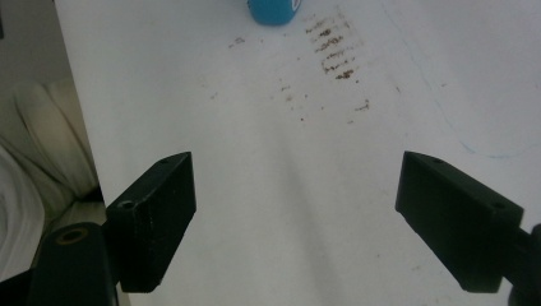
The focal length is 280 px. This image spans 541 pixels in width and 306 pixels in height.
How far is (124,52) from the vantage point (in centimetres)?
26.7

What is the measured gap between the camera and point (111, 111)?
257mm

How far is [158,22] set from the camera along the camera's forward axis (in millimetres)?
269

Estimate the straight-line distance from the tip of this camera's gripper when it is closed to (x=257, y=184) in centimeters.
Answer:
12.4

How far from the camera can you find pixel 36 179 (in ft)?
1.227

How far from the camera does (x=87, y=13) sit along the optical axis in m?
0.278

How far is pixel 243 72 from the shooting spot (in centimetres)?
25.3

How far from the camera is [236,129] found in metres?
0.244

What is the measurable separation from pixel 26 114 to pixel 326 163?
41.3 cm

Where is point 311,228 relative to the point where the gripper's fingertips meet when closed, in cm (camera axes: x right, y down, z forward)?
(2.5, 5.3, 11.1)

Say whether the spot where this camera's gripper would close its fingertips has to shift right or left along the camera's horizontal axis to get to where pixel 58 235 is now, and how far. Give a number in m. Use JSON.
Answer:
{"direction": "left", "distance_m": 0.057}

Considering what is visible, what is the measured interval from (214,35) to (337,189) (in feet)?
0.596

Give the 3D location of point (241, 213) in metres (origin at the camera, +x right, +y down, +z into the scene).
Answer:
(-0.023, 0.050, 0.230)

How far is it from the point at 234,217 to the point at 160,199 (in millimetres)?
160

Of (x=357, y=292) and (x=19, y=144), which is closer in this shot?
(x=357, y=292)

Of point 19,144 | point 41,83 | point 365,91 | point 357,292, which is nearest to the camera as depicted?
point 357,292

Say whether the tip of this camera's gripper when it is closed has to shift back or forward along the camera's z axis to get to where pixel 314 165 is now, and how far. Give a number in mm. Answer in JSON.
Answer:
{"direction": "forward", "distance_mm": 120}

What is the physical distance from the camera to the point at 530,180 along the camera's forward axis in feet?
0.715

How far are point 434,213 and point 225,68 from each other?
0.217 m

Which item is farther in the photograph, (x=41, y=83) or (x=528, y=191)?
(x=41, y=83)

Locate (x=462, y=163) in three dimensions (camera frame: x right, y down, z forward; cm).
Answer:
(15.7, 0.8, 22.4)

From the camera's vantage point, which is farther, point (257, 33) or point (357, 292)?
point (257, 33)

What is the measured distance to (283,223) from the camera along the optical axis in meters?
0.226

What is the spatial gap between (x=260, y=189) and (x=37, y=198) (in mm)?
330

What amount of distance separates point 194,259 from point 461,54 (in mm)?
289

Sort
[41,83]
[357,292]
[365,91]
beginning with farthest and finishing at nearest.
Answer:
1. [41,83]
2. [365,91]
3. [357,292]

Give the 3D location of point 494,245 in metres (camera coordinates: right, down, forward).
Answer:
(0.054, 0.022, 0.066)
